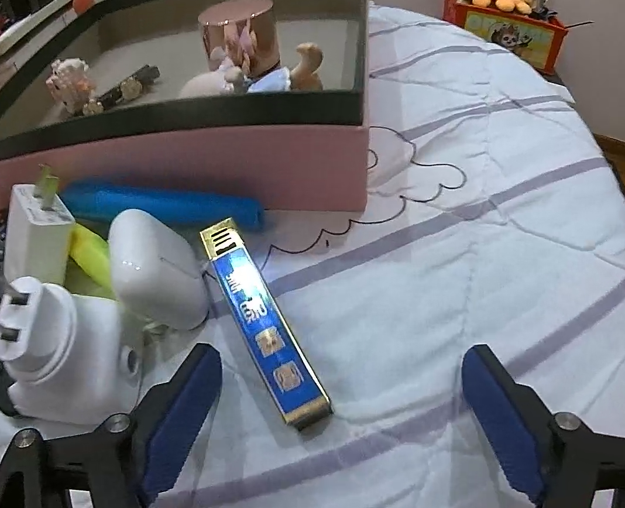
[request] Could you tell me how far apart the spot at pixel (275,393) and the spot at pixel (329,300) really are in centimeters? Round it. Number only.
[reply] 4
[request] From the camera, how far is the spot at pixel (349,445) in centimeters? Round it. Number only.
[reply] 10
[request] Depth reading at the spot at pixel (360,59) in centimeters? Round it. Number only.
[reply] 13
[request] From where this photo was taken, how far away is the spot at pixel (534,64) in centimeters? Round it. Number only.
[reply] 76
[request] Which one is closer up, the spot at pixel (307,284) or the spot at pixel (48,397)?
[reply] spot at pixel (48,397)
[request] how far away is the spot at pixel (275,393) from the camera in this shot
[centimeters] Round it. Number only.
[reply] 10
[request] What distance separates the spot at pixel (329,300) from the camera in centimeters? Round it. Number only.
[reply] 13
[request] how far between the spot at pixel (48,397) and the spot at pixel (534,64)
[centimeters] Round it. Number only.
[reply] 113
